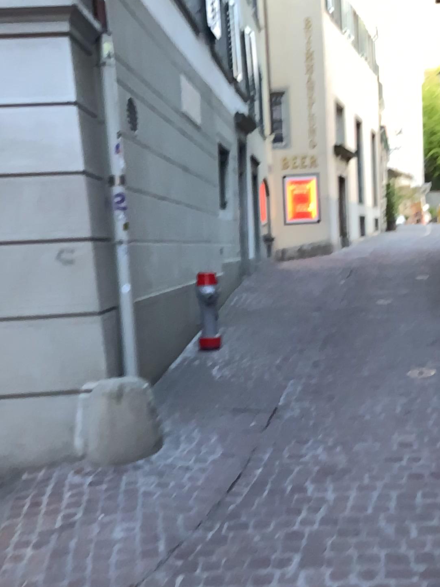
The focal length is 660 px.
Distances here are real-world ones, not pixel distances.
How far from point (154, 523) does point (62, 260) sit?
65.1 inches

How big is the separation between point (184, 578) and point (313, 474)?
1.08 meters

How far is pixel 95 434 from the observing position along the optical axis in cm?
381

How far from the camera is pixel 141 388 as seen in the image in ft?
13.0

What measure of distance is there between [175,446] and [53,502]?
870 mm

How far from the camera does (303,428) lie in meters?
4.30

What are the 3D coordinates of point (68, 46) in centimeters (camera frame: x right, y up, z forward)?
(-94, 153, 400)

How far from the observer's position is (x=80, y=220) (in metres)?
3.99

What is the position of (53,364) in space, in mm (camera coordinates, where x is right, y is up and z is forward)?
(-1015, -430, 4008)

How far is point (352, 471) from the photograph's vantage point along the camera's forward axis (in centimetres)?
353

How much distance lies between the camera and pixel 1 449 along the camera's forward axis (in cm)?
399

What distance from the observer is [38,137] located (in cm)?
394

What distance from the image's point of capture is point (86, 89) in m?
4.07

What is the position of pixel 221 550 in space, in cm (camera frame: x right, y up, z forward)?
(1, -111, 289)

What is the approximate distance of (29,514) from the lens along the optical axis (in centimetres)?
344
